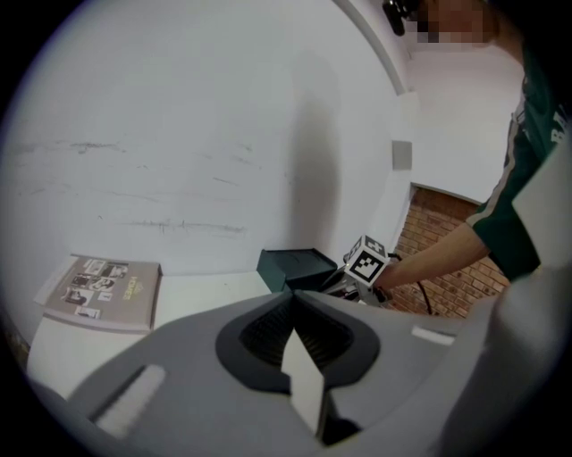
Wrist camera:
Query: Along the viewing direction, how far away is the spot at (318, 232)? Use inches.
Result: 21.5 in
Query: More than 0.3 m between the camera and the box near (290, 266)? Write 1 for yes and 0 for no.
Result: 1
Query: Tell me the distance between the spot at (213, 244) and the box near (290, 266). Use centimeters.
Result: 22.1 cm
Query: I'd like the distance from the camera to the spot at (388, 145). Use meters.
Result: 0.710 m
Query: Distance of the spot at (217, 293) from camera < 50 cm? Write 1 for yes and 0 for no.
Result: 1
